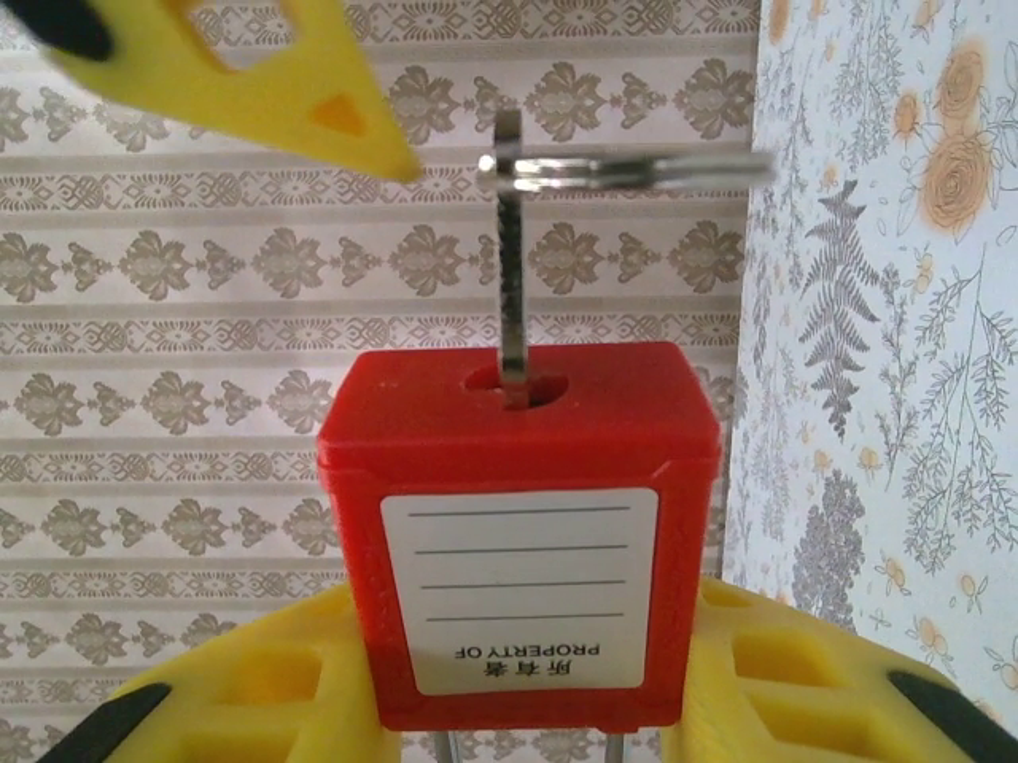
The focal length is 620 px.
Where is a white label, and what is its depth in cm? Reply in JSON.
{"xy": [525, 587], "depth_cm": 6.4}
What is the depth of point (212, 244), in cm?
60.4
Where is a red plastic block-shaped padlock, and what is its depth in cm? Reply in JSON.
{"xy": [525, 544], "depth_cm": 6.2}
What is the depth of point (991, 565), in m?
0.257
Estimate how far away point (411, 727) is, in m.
0.077
